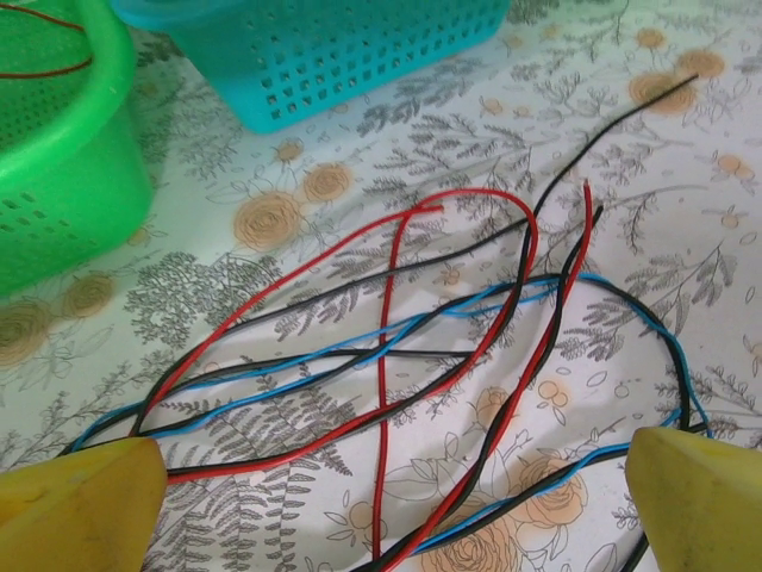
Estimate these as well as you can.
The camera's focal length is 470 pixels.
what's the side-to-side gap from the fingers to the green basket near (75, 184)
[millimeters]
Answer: left by 141
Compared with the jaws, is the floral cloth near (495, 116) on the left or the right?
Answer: right
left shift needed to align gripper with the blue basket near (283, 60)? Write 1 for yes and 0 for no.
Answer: 1
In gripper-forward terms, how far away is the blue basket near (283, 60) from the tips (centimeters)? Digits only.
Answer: 20.3
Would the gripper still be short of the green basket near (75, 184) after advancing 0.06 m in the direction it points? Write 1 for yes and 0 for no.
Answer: 1
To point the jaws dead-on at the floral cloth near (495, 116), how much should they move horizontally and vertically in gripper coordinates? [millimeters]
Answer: right by 68, then up by 41
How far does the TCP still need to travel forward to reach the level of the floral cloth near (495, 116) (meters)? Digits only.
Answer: 0.244
